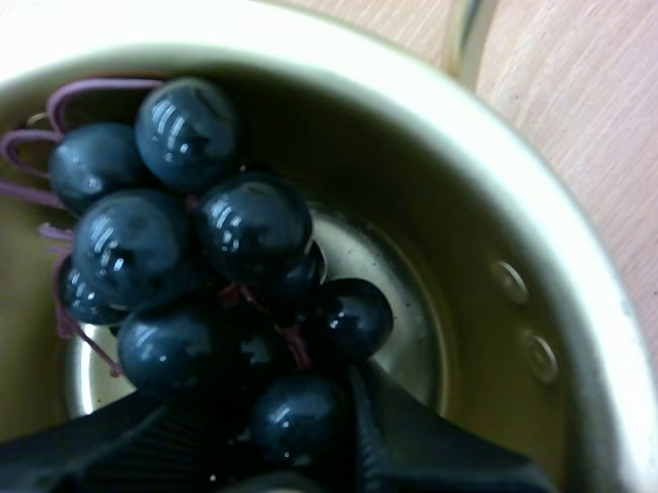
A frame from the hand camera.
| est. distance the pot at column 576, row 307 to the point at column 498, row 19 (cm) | 11 |
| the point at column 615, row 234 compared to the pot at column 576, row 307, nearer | pot at column 576, row 307 |
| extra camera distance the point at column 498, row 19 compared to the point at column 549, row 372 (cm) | 6 |
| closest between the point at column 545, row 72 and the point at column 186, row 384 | point at column 186, row 384 |
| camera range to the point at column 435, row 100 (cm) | 6 |
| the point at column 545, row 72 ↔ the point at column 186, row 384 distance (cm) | 14 |
